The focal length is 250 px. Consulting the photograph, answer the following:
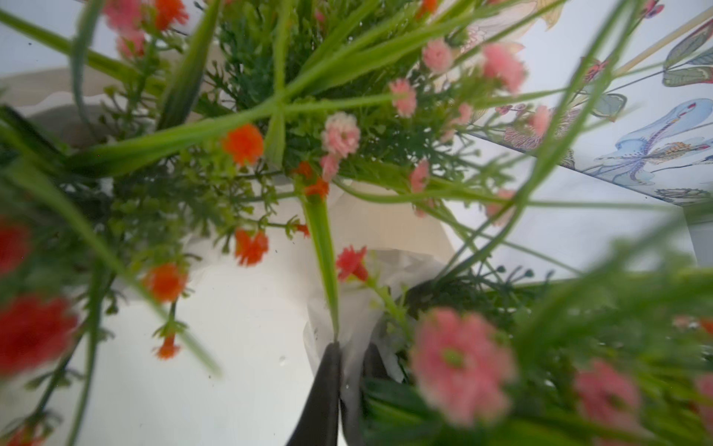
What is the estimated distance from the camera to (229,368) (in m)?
0.173

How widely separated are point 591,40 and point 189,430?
1.290 feet

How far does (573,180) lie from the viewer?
0.357 metres

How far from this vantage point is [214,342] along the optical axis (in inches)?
6.83

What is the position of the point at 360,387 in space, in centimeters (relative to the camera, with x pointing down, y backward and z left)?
(4.7, -7.4, -0.2)

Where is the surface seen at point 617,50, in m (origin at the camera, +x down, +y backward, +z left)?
(-0.128, -0.204, -0.217)

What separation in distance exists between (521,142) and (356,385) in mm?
353

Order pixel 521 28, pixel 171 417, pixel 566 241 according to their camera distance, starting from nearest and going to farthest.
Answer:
pixel 171 417 → pixel 521 28 → pixel 566 241

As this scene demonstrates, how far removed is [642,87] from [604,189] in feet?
0.637

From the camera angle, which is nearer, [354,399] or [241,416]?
[354,399]

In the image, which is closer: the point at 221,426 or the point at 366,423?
the point at 366,423

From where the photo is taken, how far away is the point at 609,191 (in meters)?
0.383

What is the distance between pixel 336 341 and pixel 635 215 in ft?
1.788

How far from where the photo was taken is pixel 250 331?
0.596 feet

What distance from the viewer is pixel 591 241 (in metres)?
0.344

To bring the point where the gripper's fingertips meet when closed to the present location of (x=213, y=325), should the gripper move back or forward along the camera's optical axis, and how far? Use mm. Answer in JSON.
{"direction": "forward", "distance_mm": 80}

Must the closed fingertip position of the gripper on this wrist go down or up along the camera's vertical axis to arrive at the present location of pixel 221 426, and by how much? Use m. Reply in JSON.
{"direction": "down", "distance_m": 0.079}

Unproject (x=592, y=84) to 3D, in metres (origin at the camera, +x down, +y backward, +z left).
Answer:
(-0.116, -0.233, -0.224)

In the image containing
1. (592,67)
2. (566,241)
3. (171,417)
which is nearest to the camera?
(171,417)

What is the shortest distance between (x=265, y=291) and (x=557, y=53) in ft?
0.989

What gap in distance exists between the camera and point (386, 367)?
82 mm

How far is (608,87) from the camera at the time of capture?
9.31 inches

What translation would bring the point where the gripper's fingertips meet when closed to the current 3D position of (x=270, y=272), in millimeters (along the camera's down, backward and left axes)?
(-10, -100, 64)

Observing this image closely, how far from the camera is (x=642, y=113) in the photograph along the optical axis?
0.870ft

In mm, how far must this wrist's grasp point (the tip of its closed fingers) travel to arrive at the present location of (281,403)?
123

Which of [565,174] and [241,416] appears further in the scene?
[565,174]

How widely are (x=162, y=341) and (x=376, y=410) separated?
16.6cm
